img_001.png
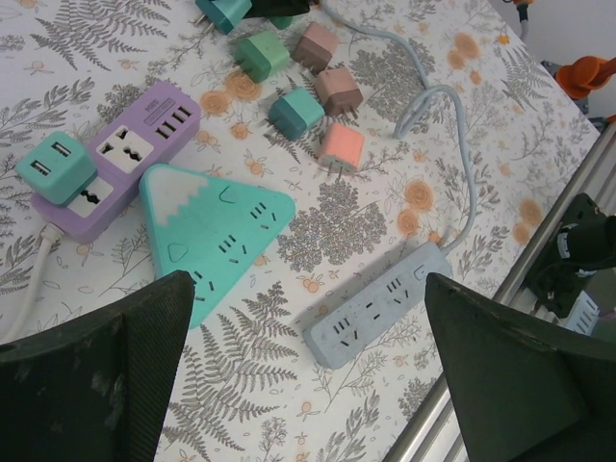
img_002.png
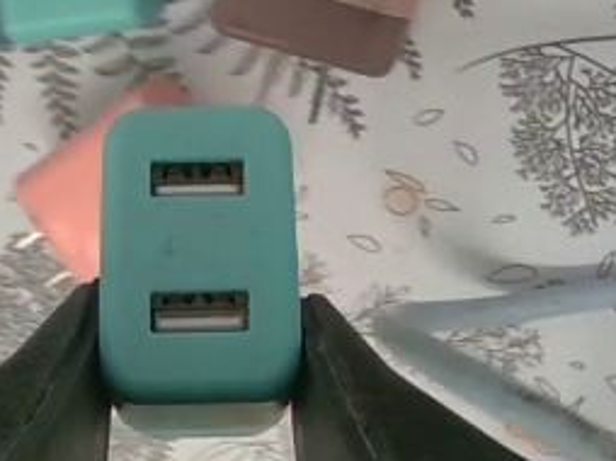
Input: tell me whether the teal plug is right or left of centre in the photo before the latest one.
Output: Left.
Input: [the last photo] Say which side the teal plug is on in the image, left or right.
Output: Left.
